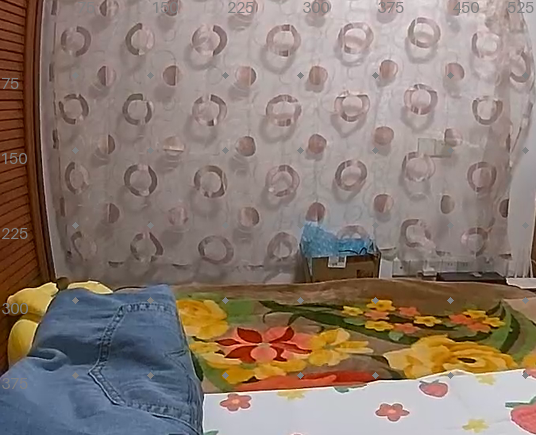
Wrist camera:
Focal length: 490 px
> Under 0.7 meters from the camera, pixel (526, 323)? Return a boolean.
False
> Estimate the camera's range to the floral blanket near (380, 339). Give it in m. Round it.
1.2 meters.
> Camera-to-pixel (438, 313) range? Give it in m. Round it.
1.4 meters.
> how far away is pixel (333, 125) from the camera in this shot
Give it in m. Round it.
2.2 meters.
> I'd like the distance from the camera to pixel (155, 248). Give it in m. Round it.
2.3 meters.
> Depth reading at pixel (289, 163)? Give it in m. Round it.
2.2 meters.
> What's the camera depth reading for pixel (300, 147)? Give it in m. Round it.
2.2 meters.
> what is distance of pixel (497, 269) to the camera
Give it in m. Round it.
2.2 meters.
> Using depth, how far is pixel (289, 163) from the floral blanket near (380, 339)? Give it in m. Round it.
1.1 meters.
